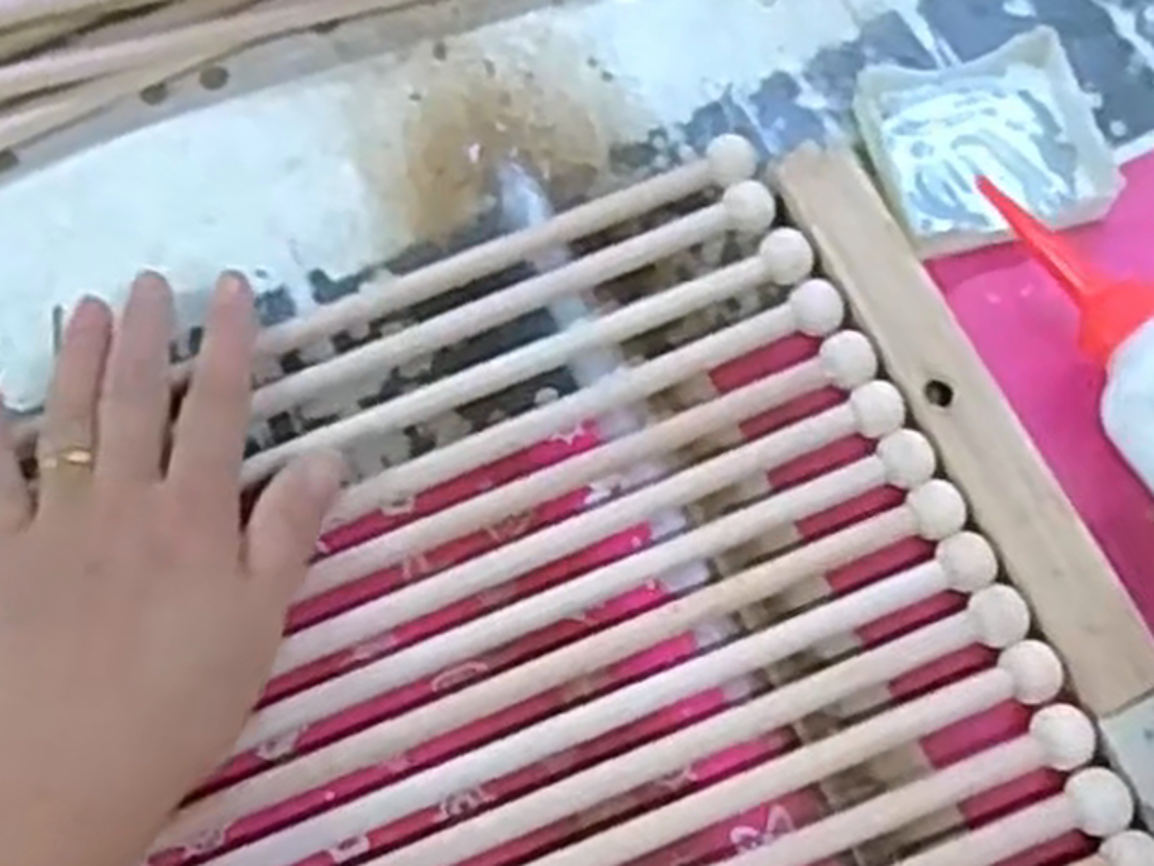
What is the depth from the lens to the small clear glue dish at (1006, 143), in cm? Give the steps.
Edge pixels: (869, 167), (1094, 113)
Actual span parallel to the image plane ~ 8.3 cm
Apparent span = sqrt((1094 - 869)**2 + (167 - 113)**2) = 231 px
Focal length ~ 1420 px
Distance = focal length * actual span / apparent span = 1420 * 8.3 / 231 = 51.0 cm
